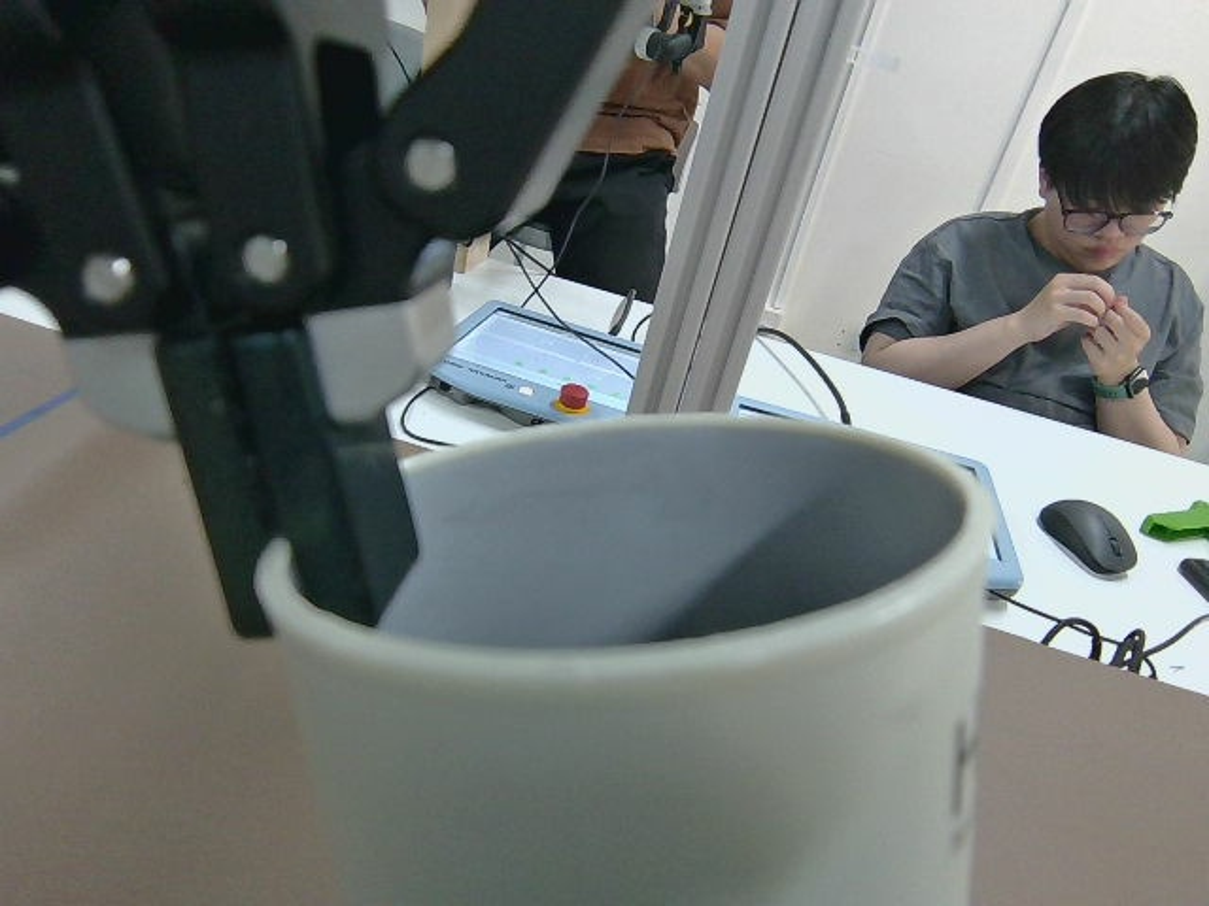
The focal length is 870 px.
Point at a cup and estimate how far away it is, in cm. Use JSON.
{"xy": [665, 671], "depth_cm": 7.7}
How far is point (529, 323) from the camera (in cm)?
103.8
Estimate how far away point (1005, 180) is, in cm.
219.4
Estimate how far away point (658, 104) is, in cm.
151.4
